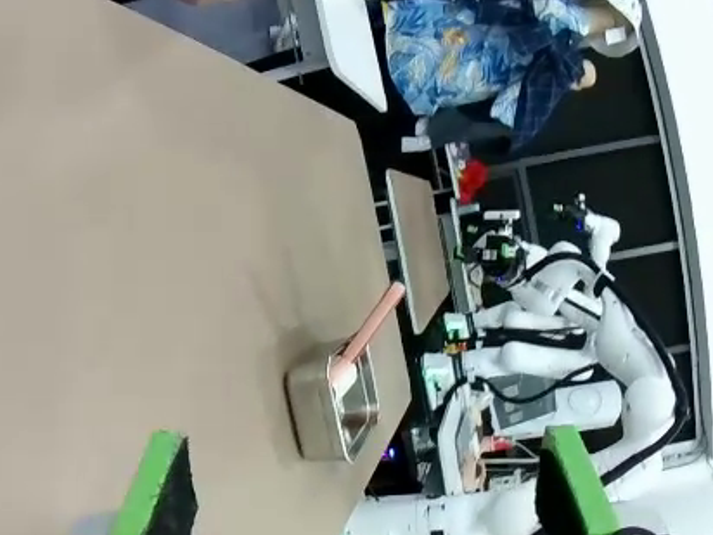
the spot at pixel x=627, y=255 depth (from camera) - 434 centimeters
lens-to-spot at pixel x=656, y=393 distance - 109 centimeters
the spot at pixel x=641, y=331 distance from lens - 119 centimeters
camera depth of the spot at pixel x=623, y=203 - 429 centimeters
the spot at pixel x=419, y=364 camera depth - 217 centimeters
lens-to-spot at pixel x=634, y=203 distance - 427 centimeters
